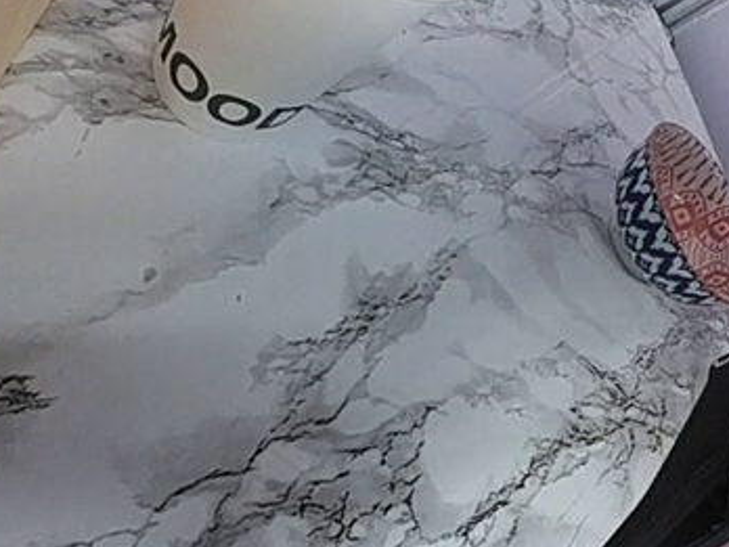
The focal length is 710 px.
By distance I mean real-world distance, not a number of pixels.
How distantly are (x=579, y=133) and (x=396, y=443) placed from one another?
0.260 metres

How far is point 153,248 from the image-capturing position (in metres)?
0.238

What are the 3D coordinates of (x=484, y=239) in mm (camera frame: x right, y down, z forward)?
(58, -16, 338)

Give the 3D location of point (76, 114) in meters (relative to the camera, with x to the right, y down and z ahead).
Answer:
(-0.105, -0.057, 0.238)

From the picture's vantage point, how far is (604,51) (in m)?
0.505

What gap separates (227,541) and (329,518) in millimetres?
40

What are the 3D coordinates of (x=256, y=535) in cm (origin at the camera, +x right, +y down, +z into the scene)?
(-3.7, 8.4, 21.9)

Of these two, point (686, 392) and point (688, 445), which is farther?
point (686, 392)

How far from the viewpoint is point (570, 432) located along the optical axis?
0.324 meters

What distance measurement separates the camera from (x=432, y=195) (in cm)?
32.8

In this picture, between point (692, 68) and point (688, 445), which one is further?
point (692, 68)

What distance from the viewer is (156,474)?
0.209 meters

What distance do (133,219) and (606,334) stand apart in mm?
256

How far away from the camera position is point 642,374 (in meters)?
0.375

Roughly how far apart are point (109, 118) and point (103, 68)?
0.074 feet

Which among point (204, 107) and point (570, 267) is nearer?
point (204, 107)

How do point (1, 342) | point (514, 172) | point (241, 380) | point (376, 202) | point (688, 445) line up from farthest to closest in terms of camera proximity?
point (514, 172) > point (376, 202) > point (241, 380) > point (1, 342) > point (688, 445)

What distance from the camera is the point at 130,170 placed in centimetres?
24.4

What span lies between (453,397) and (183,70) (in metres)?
0.167

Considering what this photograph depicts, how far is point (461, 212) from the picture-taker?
0.335m

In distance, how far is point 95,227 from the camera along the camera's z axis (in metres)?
0.228

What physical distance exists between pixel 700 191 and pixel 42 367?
0.369m

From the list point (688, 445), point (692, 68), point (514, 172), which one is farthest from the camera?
point (692, 68)
